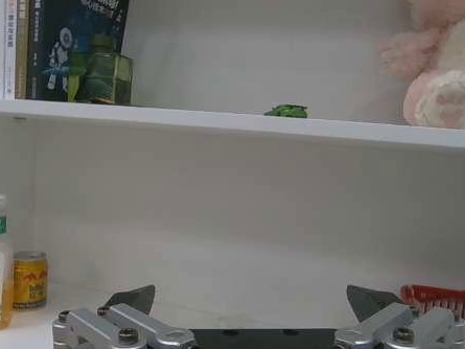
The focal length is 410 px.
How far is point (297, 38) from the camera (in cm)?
67.6
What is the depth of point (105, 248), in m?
0.80
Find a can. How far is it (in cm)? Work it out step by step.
Location: (30, 263)
Endpoints: (29, 309), (31, 251)
Size in pixels = sqrt((31 - 29)**2 + (309 - 251)**2) = 58 px
Physical size ~ 9.7 cm
Depth = focal length * physical size / size in pixels = 410 * 9.7 / 58 = 68.6 cm
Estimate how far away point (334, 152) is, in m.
0.68
